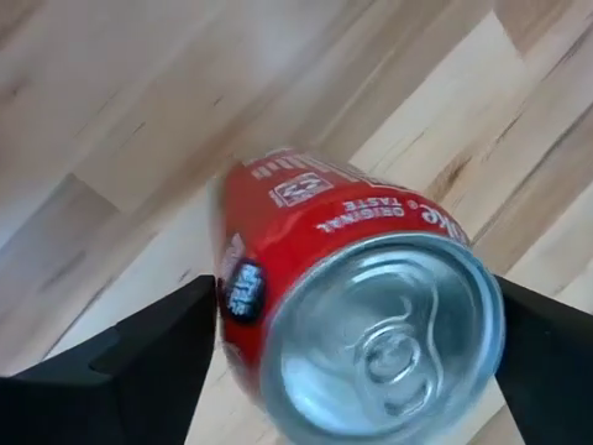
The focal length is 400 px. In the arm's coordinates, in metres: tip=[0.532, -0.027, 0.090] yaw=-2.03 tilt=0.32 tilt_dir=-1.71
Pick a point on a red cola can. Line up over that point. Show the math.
Red cola can: pixel (361, 300)
Going straight down, the gripper lands at: (345, 295)
Offset right in the picture ≈ -0.007 m (measured in the arm's xy plane; from this camera angle, the point appears right of the landing spot)
Offset up in the picture ≈ 0.011 m
Picture right, in the arm's axes = (cos(yaw), sin(yaw)) = (cos(-2.03), sin(-2.03)) = (-0.443, -0.896)
Picture up, in the arm's axes = (-sin(yaw), cos(yaw)) = (0.896, -0.443)
Move = offset right · picture right + offset up · picture up = -0.007 · (-0.443, -0.896) + 0.011 · (0.896, -0.443) = (0.013, 0.001) m
Goal = tip + move = (0.532, -0.027) + (0.013, 0.001) = (0.545, -0.026) m
Length of the move = √(0.013² + 0.001²) = 0.013 m
Lined up to begin with (within 0.02 m)? 0.013 < 0.02, so yes
